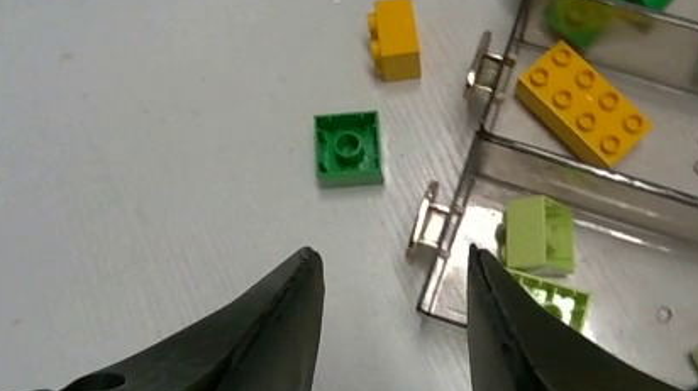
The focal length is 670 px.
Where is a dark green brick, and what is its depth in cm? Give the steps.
Position in the image: (346, 148)
Edge pixels: (345, 112), (350, 186)
Span in the image = sqrt((350 - 345)**2 + (186 - 112)**2) = 74 px
Real span ~ 3.7 cm
Depth = focal length * real span / span in the image = 670 * 3.7 / 74 = 33.5 cm
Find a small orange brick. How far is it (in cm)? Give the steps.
Position in the image: (395, 39)
Edge pixels: (369, 42), (418, 37)
Span in the image = sqrt((418 - 369)**2 + (42 - 37)**2) = 49 px
Real span ~ 2.5 cm
Depth = focal length * real span / span in the image = 670 * 2.5 / 49 = 34.2 cm
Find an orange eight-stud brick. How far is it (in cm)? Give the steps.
Position in the image: (580, 102)
Edge pixels: (536, 62), (628, 154)
Span in the image = sqrt((628 - 536)**2 + (154 - 62)**2) = 130 px
Real span ~ 6.4 cm
Depth = focal length * real span / span in the image = 670 * 6.4 / 130 = 33.0 cm
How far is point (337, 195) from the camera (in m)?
0.341
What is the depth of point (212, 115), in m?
0.354
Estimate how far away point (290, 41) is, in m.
0.365
